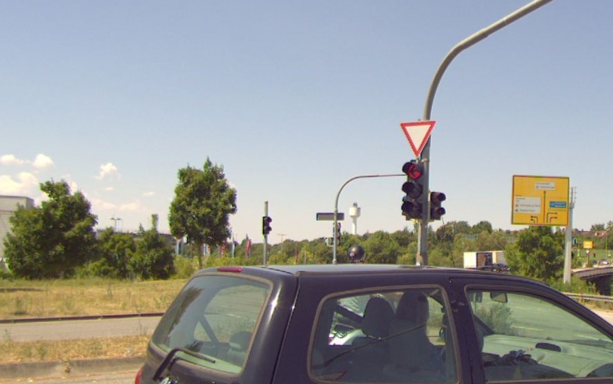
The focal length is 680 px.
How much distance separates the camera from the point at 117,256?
65919mm

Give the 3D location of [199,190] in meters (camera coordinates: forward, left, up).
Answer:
(45.81, 6.89, -0.01)

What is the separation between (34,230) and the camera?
41.7 m

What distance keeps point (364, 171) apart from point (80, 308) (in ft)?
65.9

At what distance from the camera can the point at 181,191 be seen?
45515 millimetres

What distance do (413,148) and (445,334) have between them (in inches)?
450

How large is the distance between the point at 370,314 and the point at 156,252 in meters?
51.5

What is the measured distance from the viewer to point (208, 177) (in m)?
46.6

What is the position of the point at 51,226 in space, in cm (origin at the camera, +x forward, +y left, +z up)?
(4189, 1495, -208)

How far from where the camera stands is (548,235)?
188 feet

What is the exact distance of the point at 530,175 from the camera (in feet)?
159

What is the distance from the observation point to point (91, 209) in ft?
143

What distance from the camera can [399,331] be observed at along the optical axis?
10.4ft

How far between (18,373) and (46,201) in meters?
36.1

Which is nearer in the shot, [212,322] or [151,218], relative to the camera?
[212,322]

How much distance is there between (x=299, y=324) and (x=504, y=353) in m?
1.92

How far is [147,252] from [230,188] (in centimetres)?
1090

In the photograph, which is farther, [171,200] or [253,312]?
[171,200]

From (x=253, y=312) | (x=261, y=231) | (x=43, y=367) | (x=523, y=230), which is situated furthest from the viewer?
(x=523, y=230)

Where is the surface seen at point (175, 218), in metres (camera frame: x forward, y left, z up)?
(44.95, 8.32, -1.73)

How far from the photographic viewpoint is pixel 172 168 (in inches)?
1835

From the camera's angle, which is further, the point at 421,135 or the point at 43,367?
the point at 421,135

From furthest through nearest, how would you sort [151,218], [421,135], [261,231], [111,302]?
[151,218]
[261,231]
[111,302]
[421,135]
